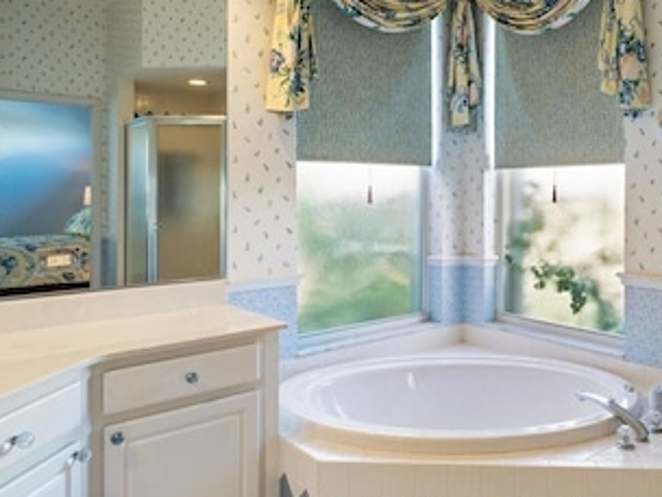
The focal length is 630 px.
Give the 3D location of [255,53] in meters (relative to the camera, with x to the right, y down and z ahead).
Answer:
(-0.30, -0.82, 2.72)

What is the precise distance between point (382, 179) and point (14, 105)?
1.60 meters

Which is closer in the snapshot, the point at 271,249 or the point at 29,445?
the point at 29,445

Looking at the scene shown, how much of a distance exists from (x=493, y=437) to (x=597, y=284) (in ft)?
3.63

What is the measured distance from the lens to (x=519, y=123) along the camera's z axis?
9.77 ft

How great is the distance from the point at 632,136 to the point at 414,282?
4.60 ft

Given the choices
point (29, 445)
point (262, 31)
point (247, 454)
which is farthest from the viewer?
point (262, 31)

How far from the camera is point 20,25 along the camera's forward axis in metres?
2.31

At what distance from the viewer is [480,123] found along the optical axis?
3.16 meters

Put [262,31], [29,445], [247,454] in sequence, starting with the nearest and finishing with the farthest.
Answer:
[29,445] → [247,454] → [262,31]

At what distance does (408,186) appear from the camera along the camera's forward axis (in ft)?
11.0

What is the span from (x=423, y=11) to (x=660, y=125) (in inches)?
50.0

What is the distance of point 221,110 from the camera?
8.79 ft

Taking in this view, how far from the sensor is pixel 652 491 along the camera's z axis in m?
1.86

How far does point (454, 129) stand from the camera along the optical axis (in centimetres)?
326

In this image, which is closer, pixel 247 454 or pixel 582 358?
pixel 247 454

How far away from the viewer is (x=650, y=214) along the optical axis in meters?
2.44

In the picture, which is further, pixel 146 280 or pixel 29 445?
pixel 146 280

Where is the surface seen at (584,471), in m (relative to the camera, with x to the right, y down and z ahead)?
(0.79, 0.69, 1.92)

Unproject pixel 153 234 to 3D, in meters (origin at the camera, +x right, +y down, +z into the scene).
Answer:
(-0.64, -0.07, 2.60)

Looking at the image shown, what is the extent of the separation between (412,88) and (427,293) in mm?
1084

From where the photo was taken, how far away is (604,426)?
2111 mm

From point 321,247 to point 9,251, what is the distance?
126 centimetres
